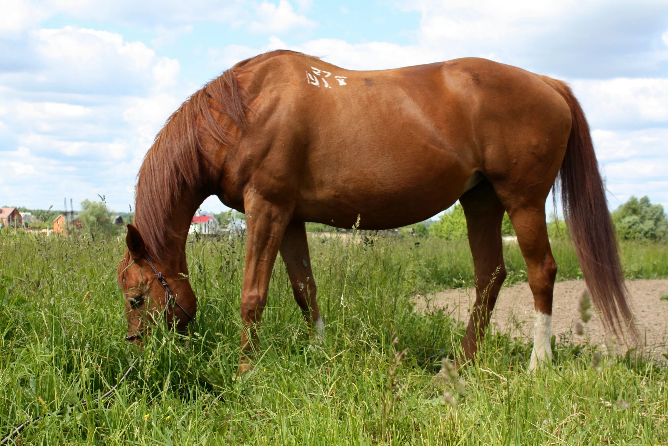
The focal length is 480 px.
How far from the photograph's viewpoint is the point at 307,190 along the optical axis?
10.5ft

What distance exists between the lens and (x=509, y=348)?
11.5ft

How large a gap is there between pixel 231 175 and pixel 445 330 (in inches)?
83.2

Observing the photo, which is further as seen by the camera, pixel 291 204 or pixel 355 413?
pixel 291 204

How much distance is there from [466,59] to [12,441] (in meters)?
3.57

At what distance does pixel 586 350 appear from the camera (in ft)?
10.7

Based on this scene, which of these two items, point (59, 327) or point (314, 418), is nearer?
point (314, 418)

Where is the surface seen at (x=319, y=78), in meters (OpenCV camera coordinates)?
(-0.10, -1.02, 3.36)

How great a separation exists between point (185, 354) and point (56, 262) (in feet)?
7.16

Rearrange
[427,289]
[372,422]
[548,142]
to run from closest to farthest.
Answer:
[372,422], [548,142], [427,289]

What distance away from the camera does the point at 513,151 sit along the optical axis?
11.0 feet

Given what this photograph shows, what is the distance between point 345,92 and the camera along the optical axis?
3299 mm

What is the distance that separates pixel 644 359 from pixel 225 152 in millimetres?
3457

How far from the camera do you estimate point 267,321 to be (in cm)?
335

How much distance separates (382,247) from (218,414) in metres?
1.82

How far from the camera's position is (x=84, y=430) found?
2.26m

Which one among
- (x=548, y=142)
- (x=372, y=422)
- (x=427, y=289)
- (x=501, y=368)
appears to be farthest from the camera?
(x=427, y=289)

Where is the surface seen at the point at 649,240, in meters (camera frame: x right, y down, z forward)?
(7.91, 0.44, 11.91)

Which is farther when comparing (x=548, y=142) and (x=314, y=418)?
(x=548, y=142)

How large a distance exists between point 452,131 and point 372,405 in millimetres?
1982

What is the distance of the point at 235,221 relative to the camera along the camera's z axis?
4.09 metres

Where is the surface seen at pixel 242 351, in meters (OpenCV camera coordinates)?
(-0.55, 0.76, 2.84)

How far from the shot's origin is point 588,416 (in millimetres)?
2094
